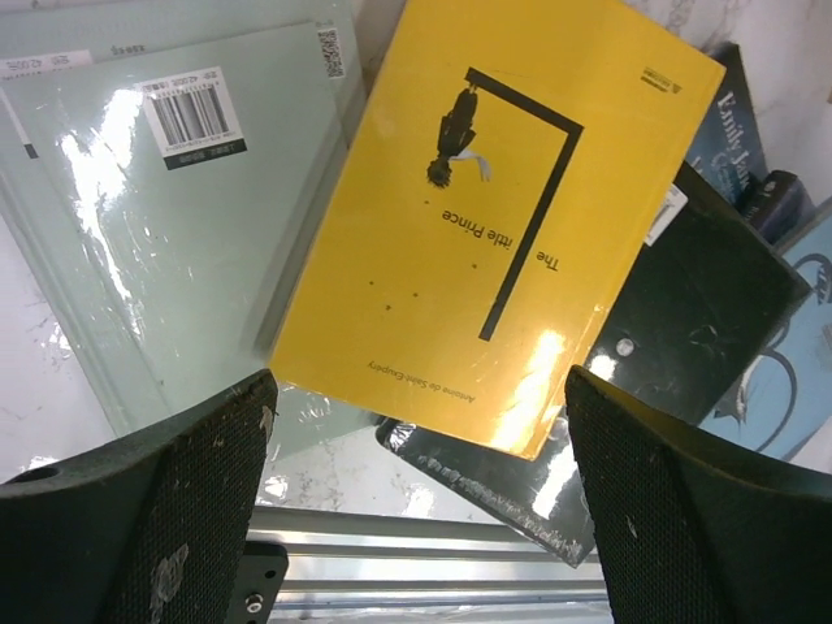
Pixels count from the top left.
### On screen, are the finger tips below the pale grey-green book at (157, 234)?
Yes.

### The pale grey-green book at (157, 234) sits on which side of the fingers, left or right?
My answer: left.

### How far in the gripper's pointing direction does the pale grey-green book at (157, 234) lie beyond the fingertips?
The pale grey-green book at (157, 234) is 8.1 centimetres ahead.

